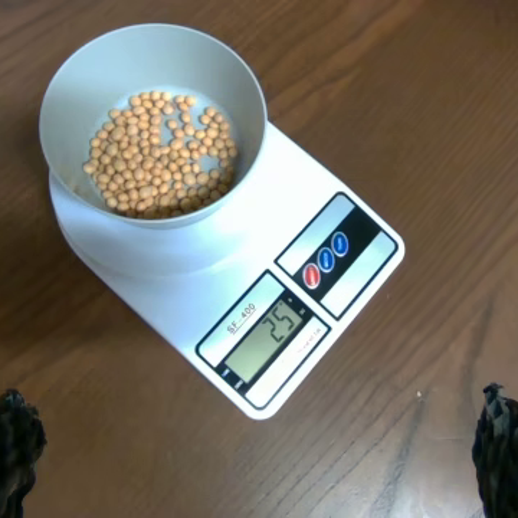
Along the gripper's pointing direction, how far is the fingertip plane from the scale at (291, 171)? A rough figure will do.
around 235 mm
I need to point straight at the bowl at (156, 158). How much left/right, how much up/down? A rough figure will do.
62 mm left, 2 mm up
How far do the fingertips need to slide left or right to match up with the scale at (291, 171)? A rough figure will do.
22 mm right
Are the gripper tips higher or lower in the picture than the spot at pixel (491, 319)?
lower
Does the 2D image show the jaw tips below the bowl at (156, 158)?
yes
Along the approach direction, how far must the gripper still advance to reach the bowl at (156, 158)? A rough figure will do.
around 211 mm
